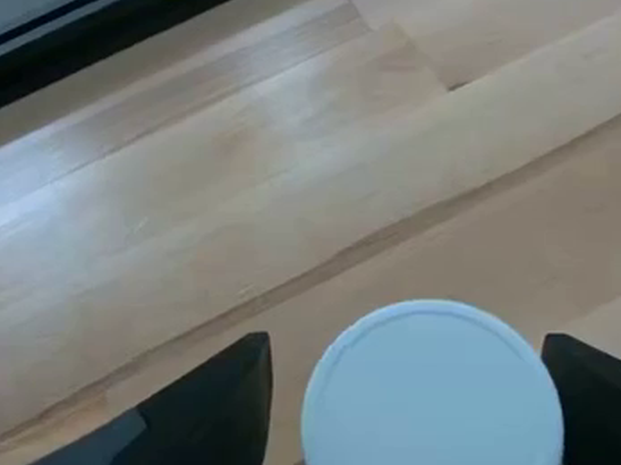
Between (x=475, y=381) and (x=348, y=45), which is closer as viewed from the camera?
(x=475, y=381)

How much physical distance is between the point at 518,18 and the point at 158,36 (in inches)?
5.80

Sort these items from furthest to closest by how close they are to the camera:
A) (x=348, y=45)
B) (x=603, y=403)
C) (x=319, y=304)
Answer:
(x=348, y=45) > (x=319, y=304) > (x=603, y=403)

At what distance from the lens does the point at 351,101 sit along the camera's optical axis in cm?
21.3

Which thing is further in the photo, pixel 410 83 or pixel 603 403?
pixel 410 83

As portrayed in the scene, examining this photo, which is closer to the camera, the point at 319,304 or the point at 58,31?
the point at 319,304

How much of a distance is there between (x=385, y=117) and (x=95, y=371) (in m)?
0.126

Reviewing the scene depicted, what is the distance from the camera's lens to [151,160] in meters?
0.219

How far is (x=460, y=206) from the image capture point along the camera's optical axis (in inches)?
7.10

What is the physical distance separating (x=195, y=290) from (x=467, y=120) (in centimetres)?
10.7

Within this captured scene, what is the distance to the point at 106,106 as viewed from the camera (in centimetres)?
23.8

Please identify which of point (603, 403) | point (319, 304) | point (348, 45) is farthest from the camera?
point (348, 45)

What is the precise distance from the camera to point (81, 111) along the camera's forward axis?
0.785 ft

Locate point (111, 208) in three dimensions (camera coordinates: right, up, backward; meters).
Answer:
(-0.070, 0.008, -0.211)

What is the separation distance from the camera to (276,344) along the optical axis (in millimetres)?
170

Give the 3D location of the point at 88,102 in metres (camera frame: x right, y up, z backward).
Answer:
(-0.088, 0.052, -0.241)

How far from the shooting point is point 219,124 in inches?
8.69

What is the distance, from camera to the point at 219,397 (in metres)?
0.077

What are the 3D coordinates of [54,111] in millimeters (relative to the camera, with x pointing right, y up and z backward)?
(-102, 48, -242)

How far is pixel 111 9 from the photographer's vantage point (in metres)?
0.241

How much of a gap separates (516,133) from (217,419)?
0.153m

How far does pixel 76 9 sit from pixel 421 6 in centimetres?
13.8
